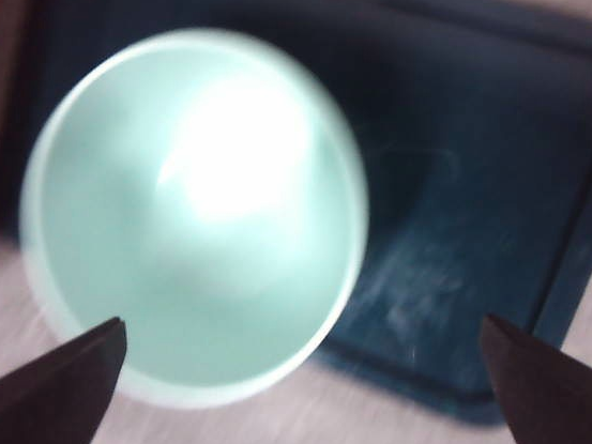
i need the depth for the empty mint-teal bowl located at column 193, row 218 220 mm.
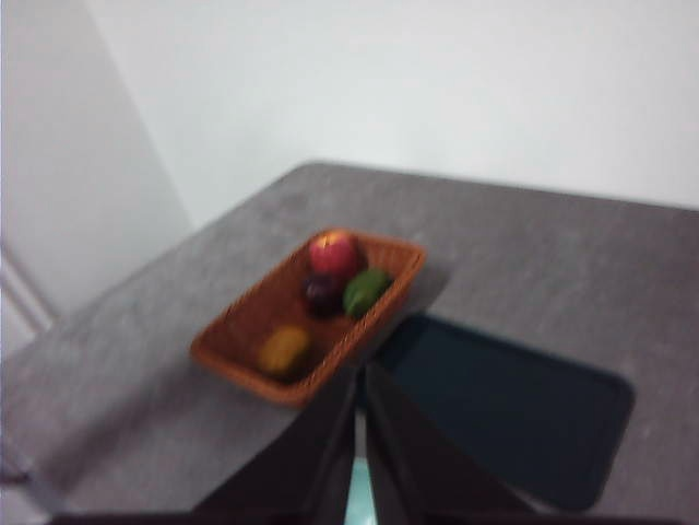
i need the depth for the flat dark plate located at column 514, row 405 509 mm.
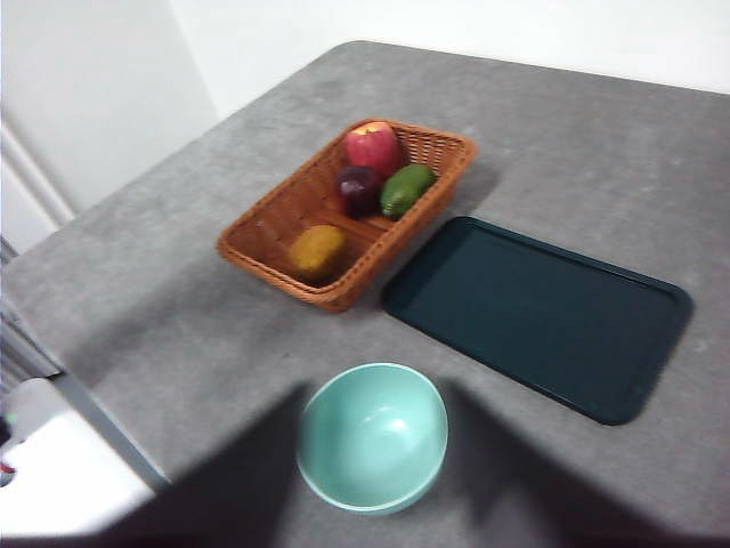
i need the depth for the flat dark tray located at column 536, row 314 499 mm.
